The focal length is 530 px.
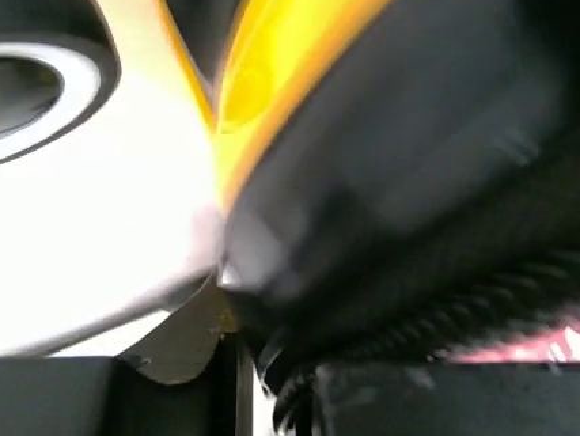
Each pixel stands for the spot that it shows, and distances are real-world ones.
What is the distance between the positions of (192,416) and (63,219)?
33.1 cm

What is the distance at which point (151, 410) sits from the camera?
1.75 inches

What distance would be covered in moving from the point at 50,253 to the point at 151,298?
120mm

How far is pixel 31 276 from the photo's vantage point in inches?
15.77

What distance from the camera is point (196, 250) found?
0.48 metres

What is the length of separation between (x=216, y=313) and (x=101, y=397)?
6.6 centimetres

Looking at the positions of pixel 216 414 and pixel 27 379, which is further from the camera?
pixel 216 414

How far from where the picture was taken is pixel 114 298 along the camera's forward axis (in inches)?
18.46

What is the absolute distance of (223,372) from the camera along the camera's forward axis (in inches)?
2.84

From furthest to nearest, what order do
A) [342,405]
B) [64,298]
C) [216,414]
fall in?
[64,298], [216,414], [342,405]

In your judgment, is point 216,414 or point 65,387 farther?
point 216,414

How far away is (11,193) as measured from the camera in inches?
11.84

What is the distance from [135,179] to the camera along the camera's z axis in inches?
13.39

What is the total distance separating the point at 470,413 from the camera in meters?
0.03

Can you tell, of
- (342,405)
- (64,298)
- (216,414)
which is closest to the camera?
(342,405)

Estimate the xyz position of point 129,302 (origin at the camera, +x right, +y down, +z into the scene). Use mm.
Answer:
(-143, 75, 478)

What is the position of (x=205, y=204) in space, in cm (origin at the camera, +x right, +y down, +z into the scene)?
(-6.4, -1.1, 40.9)

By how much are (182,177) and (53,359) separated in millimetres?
333

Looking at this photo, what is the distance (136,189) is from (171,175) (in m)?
0.02

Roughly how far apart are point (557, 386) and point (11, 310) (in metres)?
0.48

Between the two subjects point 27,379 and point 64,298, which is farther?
point 64,298

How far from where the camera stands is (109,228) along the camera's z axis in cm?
38.4

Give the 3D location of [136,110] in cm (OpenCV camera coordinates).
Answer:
(-8.2, -5.7, 28.4)
